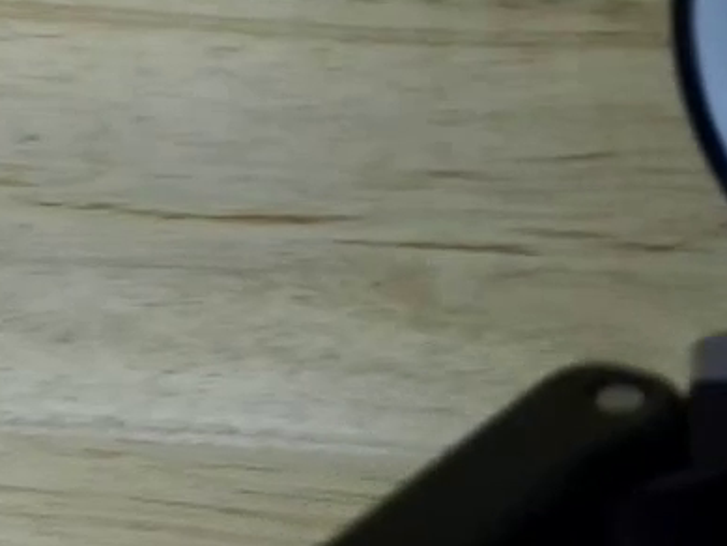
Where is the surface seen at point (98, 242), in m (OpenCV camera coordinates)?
(-0.052, -0.007, 0.296)

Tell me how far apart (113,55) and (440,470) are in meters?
0.18

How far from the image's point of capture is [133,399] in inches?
12.35

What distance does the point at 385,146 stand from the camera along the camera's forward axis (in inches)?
10.64

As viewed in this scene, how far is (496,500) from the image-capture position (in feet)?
0.35

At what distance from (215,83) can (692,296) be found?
0.332ft

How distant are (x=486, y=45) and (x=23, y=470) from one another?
0.481 ft

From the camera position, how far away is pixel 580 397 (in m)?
0.12

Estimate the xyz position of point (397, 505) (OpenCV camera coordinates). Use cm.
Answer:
(0.3, 1.8, 11.0)

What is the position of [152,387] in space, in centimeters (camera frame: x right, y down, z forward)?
(-4.3, 2.4, 31.1)

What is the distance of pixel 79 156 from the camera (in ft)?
0.94

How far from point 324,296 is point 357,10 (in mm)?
62

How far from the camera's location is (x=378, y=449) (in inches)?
12.01

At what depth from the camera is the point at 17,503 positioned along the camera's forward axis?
0.34 m

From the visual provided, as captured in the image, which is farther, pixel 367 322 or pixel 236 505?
pixel 236 505

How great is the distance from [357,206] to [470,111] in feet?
0.10

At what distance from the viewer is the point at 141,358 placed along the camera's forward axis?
1.010ft

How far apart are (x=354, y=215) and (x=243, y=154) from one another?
0.02 m

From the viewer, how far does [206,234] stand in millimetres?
289
